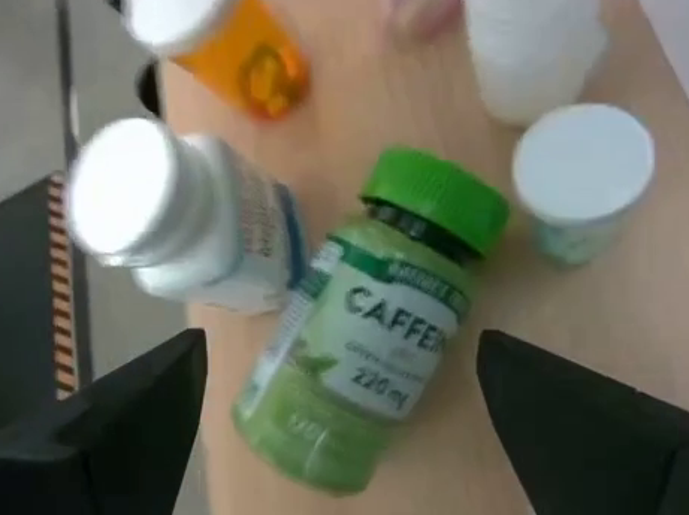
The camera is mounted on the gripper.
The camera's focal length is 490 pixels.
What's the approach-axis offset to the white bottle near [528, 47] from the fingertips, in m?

0.041 m

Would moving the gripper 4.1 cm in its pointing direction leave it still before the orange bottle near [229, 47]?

Yes

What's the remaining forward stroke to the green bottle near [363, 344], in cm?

1.7 cm

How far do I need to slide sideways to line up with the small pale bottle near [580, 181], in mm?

Right by 49 mm

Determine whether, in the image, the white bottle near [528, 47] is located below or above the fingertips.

Above

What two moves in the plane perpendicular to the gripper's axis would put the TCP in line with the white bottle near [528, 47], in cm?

Right by 4.9 cm, up by 6.6 cm

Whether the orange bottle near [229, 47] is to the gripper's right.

No

